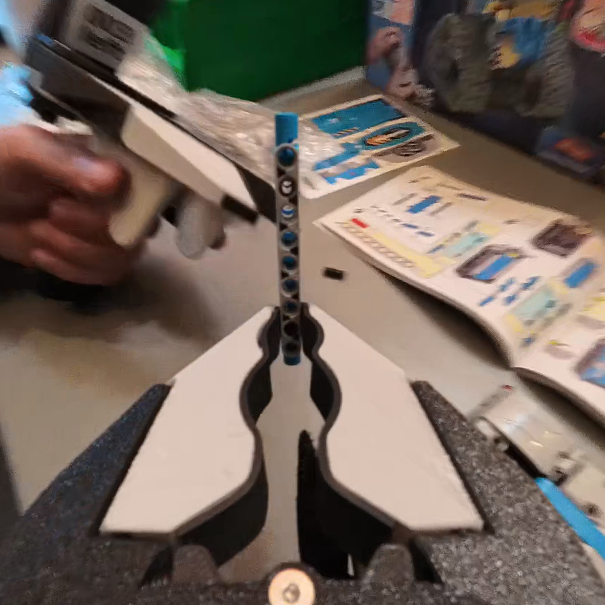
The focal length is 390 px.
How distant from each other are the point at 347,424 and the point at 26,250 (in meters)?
0.24

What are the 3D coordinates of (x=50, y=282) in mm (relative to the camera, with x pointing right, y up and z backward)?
(-168, 12, -257)

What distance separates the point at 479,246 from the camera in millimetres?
282

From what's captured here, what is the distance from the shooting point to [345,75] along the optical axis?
0.51 m

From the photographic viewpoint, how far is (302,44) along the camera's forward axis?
45.5cm

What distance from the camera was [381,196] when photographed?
345mm

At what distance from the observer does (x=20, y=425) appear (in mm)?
204

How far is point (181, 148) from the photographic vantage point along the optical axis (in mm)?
161

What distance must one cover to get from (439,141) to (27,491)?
1.413 feet

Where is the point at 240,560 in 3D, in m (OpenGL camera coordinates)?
(-0.029, -0.119, -0.162)

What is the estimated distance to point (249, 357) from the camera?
4.03 inches

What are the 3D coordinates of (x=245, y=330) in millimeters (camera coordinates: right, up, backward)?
(-18, -9, -116)

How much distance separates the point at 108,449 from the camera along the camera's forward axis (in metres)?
0.07

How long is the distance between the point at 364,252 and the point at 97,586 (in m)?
0.27

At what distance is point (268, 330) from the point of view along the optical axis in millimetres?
116
